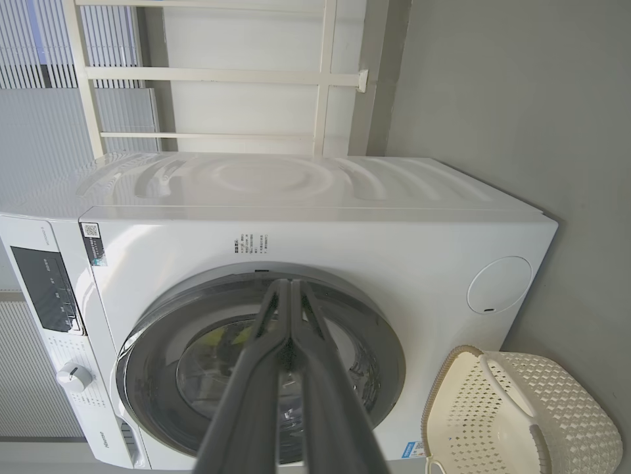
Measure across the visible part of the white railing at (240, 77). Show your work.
Actual span ≈ 91.3 cm
Edge pixels: (77, 78), (367, 77)
Span in the image = √((367 - 77)² + (78 - 77)²) = 290 px
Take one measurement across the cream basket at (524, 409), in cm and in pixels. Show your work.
Actual span ≈ 26.8 cm
Edge pixels: (425, 409), (602, 409)
Span in the image = 602 - 425 = 177 px
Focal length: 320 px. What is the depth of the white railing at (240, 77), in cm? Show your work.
Depth = focal length · actual span / span in the image = 320 · 91.3 / 290 = 100.7 cm
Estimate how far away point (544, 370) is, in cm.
43.3
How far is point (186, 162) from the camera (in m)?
0.66
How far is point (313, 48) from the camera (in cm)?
109.6
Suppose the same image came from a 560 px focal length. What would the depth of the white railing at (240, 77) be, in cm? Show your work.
Depth = focal length · actual span / span in the image = 560 · 91.3 / 290 = 176.3 cm
